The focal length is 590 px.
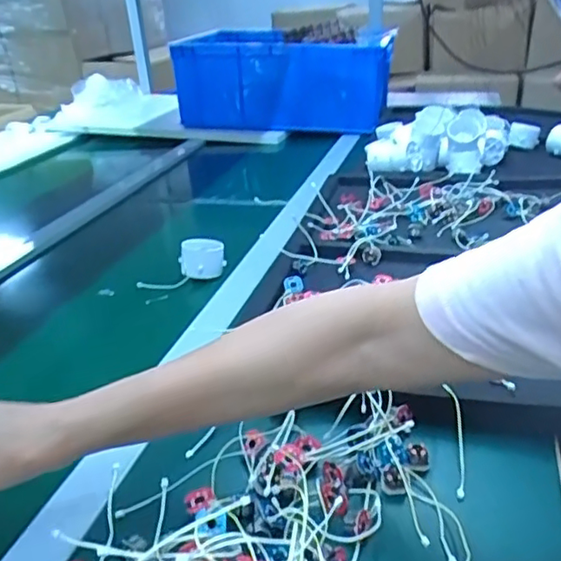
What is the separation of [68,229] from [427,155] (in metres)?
0.586

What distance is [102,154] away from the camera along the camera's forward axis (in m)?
1.470

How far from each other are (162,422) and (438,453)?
0.670 feet

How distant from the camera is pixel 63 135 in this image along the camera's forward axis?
4.918ft

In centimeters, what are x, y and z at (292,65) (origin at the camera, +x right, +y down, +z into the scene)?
(2.5, -45.6, 125.7)

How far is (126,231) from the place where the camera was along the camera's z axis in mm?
1007

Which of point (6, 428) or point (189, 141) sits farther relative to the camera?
point (189, 141)

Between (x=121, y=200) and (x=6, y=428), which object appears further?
(x=121, y=200)

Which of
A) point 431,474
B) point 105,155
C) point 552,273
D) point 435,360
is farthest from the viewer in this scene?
point 105,155

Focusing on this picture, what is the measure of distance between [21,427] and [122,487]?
0.368 ft

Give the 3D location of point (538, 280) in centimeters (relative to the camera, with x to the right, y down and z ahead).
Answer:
(11.7, 0.0, 26.8)

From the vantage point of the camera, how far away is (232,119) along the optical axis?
1.381m

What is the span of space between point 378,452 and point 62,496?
22.1 cm

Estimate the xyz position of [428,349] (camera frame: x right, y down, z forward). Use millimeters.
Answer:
(83, 39, 333)

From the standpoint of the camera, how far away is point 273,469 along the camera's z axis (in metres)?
0.402

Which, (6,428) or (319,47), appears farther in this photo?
(319,47)

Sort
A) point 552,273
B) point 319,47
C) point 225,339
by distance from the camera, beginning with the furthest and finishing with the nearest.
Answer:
1. point 319,47
2. point 225,339
3. point 552,273

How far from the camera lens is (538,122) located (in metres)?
1.124

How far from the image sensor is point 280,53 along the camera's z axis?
4.050ft

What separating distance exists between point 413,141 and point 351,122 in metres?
0.380

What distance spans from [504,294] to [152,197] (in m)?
0.908

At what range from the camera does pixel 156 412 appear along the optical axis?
357 mm

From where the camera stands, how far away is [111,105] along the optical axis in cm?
156.6
